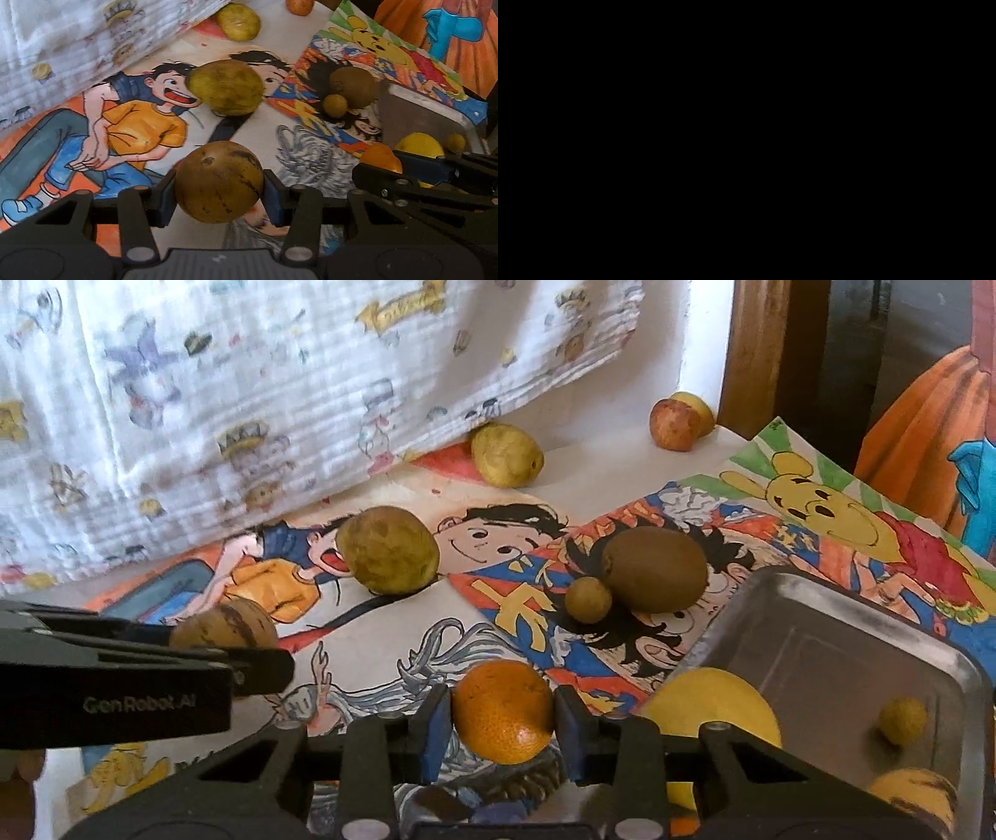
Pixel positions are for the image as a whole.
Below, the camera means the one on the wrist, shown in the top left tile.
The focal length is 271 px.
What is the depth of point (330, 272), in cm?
5.0
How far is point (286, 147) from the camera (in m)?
0.24
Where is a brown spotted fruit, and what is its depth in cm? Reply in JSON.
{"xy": [218, 180], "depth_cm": 12.5}
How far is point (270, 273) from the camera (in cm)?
5.2
